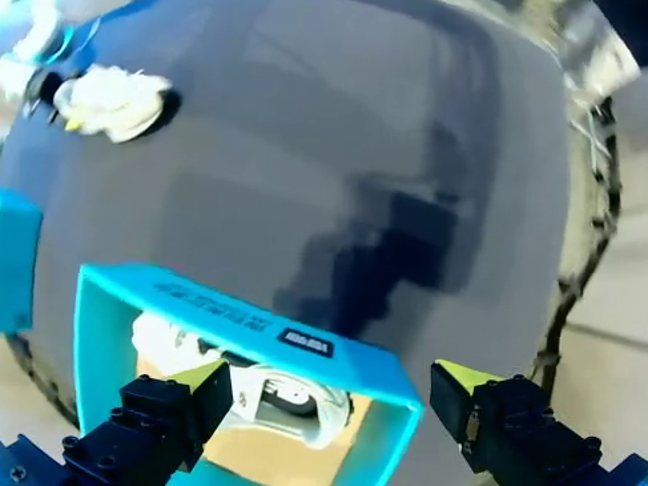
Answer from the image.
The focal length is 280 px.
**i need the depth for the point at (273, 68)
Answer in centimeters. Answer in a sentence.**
The distance between the lens and the point at (273, 68) is 37.6 centimeters.

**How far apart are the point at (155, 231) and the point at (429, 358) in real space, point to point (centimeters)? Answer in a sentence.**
The segment joining the point at (155, 231) and the point at (429, 358) has a length of 42.8 centimeters.

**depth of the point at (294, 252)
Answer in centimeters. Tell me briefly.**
The depth of the point at (294, 252) is 35.1 centimeters.

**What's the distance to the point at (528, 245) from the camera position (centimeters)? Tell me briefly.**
The point at (528, 245) sits 33.0 centimeters from the camera.

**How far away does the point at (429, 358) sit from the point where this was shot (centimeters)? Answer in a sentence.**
From the viewpoint of this photo, the point at (429, 358) is 32.8 centimeters away.

